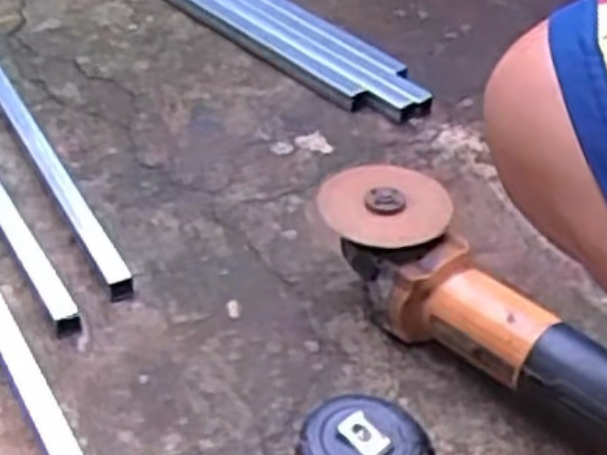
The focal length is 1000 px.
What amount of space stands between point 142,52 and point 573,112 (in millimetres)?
685

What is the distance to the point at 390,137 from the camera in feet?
3.133

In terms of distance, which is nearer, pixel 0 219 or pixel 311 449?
pixel 311 449

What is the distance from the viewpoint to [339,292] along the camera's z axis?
78.8 centimetres

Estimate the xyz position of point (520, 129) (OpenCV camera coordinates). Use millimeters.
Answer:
(97, -44, 458)

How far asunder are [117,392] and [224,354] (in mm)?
84

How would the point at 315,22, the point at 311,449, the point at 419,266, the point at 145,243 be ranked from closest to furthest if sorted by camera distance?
the point at 311,449, the point at 419,266, the point at 145,243, the point at 315,22

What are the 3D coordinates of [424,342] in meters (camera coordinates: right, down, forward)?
(0.088, 0.084, 0.745)

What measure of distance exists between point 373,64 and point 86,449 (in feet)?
1.676

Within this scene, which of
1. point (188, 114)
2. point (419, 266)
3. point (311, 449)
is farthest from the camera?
point (188, 114)

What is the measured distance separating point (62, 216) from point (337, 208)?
0.255 meters

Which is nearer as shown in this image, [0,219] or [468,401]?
[468,401]

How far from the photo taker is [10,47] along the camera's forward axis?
103.8 centimetres

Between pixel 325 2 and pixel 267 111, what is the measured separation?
24.1 centimetres

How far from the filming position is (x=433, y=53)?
1074 mm

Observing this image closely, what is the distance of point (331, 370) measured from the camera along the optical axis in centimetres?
72.8

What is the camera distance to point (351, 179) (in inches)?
29.34

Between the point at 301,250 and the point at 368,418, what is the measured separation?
21.0 cm

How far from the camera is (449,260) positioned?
0.716 metres

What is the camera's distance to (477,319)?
68.2 centimetres

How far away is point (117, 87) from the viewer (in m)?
0.990

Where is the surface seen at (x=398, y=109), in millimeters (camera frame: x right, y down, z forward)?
(90, -113, 969)

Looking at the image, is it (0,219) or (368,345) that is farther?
(0,219)
